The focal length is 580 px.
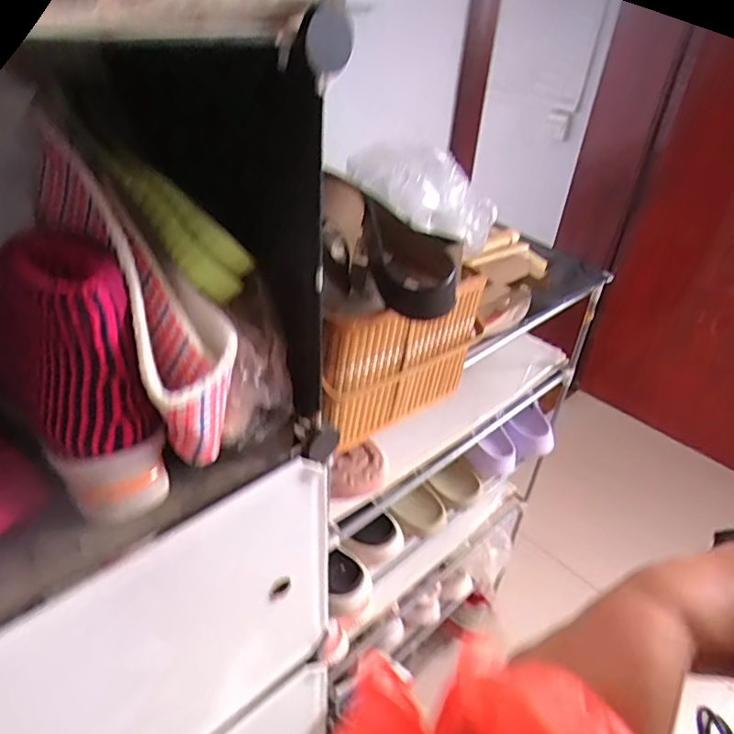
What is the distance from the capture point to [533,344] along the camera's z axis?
3.456ft

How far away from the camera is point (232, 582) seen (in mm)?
503

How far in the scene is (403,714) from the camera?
259 millimetres

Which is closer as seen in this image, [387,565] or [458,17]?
[387,565]

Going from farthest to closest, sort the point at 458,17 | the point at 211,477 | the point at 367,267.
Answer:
the point at 458,17 → the point at 367,267 → the point at 211,477

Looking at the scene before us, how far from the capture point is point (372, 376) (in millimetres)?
529

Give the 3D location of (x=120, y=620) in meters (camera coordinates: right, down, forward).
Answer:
(-0.184, 0.190, 0.432)

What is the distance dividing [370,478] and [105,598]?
306mm

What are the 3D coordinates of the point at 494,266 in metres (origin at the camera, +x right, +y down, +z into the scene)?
(0.187, -0.147, 0.844)

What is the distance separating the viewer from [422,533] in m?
0.91

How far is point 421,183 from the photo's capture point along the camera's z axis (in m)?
0.63

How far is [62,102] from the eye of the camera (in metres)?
0.45

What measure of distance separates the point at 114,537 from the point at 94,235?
0.21 meters

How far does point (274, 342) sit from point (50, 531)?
212mm

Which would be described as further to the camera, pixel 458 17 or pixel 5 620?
pixel 458 17

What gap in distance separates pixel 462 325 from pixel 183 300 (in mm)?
292

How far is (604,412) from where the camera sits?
2.24 metres

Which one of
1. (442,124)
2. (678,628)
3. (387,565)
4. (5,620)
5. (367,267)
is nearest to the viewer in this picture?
(678,628)

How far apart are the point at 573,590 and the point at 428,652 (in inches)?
19.79

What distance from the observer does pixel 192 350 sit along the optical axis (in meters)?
0.41

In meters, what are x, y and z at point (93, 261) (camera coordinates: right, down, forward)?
(-0.180, -0.069, 0.378)

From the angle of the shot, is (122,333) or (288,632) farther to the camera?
(288,632)

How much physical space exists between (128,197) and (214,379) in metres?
0.17
